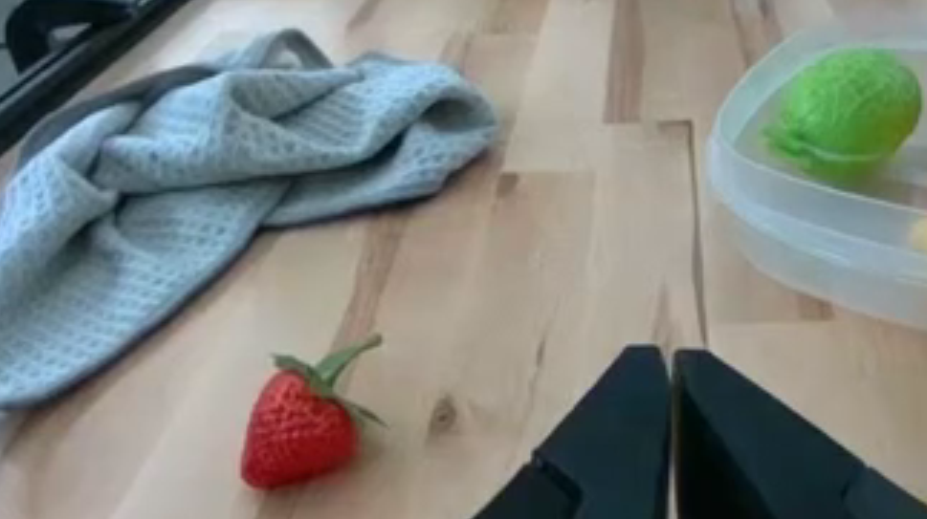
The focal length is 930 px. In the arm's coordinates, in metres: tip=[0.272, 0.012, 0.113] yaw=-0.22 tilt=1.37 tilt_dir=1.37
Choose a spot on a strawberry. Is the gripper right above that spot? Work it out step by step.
Strawberry: at (302, 425)
Where the gripper would land: below the image
Gap right in the image ≈ -0.102 m
Gap up in the image ≈ 0.117 m
Image right, in the arm's axes = (cos(yaw), sin(yaw)) = (cos(-0.22), sin(-0.22)) = (0.976, -0.218)
Image up, in the arm's axes = (-sin(yaw), cos(yaw)) = (0.218, 0.976)
Move = gap right × image right + gap up × image up = -0.102 × (0.976, -0.218) + 0.117 × (0.218, 0.976) = (-0.074, 0.136) m
New position = tip + move = (0.272, 0.012) + (-0.074, 0.136) = (0.198, 0.148) m
Distance to move = √((-0.074)² + 0.136²) = 0.155 m
Lined up (within 0.02 m)? 0.155 ≥ 0.02, so no
